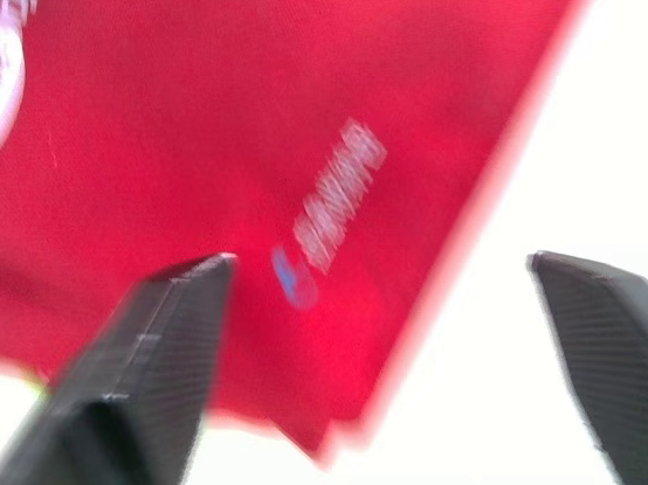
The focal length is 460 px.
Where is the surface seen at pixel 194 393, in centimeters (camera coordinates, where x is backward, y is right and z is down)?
(-7.8, -2.2, 2.6)

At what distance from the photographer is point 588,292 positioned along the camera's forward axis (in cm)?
8.0

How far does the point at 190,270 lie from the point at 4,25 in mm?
88

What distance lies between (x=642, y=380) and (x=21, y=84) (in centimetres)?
14.4

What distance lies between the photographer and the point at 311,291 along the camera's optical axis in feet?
0.359

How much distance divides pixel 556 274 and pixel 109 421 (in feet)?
0.275

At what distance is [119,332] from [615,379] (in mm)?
79

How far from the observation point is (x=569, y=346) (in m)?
0.089

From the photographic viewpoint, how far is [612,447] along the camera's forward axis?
76mm

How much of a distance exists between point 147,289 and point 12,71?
8.0 cm

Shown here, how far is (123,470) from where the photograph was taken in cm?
6.3

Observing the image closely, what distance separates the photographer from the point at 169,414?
0.224 feet

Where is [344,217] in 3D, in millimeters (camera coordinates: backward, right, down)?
(-109, 5, -6)

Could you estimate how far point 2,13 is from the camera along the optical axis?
11.6 centimetres

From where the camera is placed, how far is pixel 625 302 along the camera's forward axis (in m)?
0.071

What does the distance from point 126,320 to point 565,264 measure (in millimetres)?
80

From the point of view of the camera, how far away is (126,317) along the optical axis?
68 millimetres

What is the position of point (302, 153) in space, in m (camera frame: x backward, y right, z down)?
(-0.106, -0.005, -0.021)
